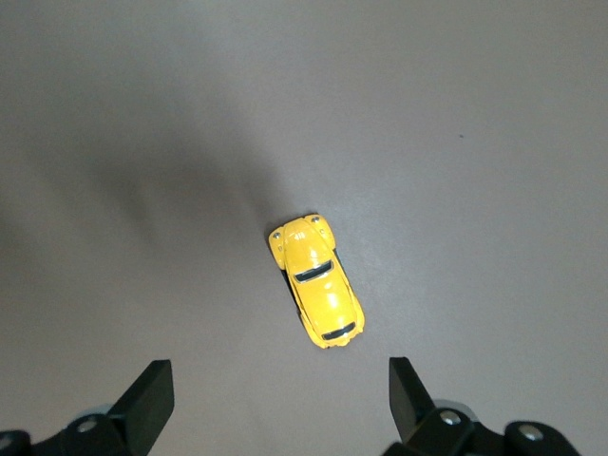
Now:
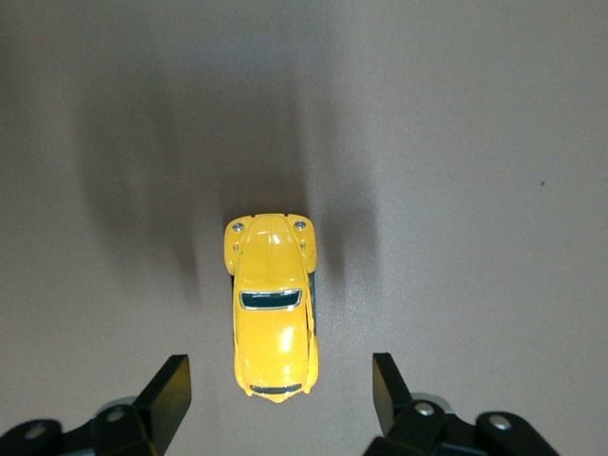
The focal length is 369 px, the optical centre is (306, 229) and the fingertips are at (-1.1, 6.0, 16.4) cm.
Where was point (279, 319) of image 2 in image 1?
[324, 283]
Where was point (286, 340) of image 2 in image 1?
[334, 295]
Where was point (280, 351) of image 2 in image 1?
[333, 303]
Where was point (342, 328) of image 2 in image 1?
[368, 281]
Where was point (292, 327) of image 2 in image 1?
[334, 286]
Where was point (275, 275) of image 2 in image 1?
[311, 256]
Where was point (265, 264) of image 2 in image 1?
[303, 252]
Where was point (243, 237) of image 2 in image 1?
[282, 241]
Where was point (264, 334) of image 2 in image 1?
[318, 296]
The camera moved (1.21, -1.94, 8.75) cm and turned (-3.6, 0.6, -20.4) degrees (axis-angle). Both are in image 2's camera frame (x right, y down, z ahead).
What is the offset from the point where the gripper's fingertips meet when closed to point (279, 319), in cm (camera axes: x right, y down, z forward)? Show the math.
Same point in image 1: (324, 283)
Lens distortion: small
Corrected for the turn = (324, 283) rotated by (3.6, -0.6, 20.4) degrees = (304, 262)
Disparity in y = 262 - 319 = -57 px
Pixels from centre = 262 - 229 = 33 px
Depth = (focal length × move down - pixels from centre × move ahead) / disparity = (369 × (-1.94) - 33 × 8.75) / (-57) = (-715.86 - 288.75) / (-57) = -1004.61 / (-57) = 17.6 cm
Right of the camera = (x - centre x) × depth / focal length = (279 - 306) × 17.6 / 369 = -1.3 cm
Down from the camera = (y - centre y) × depth / focal length = (319 - 229) × 17.6 / 369 = 4.3 cm
From the fingertips = (right, down, depth) - fingertips = (-1.3, 4.3, 17.6) - (-1.1, 6.0, 16.4) = (-0.2, -1.7, 1.2) cm
Between the fingers? maybe
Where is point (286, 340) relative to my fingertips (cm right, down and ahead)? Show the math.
Same point in image 1: (334, 295)
Lens distortion: small
Corrected for the turn = (334, 295) rotated by (3.6, -0.6, 20.4) degrees = (309, 277)
Disparity in y = 277 - 340 = -63 px
Pixels from centre = 277 - 229 = 48 px
Depth = (focal length × move down - pixels from centre × move ahead) / disparity = (369 × (-1.94) - 48 × 8.75) / (-63) = (-715.86 - 420) / (-63) = -1135.86 / (-63) = 18.0 cm
Right of the camera = (x - centre x) × depth / focal length = (286 - 306) × 18.0 / 369 = -1.0 cm
Down from the camera = (y - centre y) × depth / focal length = (340 - 229) × 18.0 / 369 = 5.4 cm
From the fingertips = (right, down, depth) - fingertips = (-1.0, 5.4, 18.0) - (-1.1, 6.0, 16.4) = (0.1, -0.6, 1.6) cm
Between the fingers? no
